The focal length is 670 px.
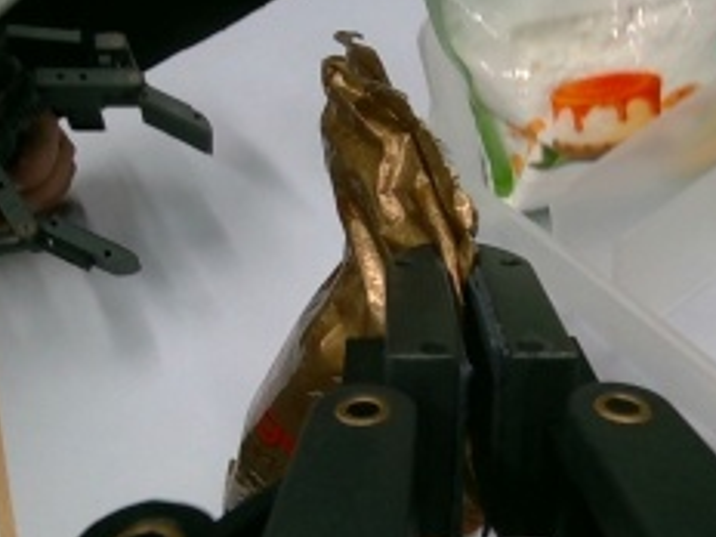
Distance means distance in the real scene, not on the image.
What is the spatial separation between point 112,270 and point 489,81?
7.24 inches

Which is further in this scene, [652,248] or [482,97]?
[482,97]

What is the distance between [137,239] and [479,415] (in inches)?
12.92

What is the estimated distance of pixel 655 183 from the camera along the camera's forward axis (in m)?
0.239

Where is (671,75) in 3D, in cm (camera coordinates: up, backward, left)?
(7.1, -24.0, -11.6)

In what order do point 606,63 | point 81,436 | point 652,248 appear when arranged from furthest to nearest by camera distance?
point 81,436
point 606,63
point 652,248

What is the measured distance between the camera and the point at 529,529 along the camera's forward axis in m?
0.081

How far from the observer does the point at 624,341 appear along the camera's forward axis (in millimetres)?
221

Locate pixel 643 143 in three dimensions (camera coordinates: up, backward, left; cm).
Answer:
(4.3, -22.3, -9.8)

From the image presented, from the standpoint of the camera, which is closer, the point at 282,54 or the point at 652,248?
the point at 652,248

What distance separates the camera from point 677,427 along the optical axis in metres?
0.065

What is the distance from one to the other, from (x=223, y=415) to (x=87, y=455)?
0.210 feet

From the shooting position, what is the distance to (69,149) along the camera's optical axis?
367 mm

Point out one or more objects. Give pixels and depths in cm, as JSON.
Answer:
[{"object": "gold bag", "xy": [378, 162], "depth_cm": 12.5}]

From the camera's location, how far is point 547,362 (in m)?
0.076

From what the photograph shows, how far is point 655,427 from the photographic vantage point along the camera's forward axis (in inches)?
2.56

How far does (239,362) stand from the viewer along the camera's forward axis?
0.302 metres

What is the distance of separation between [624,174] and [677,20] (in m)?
0.064
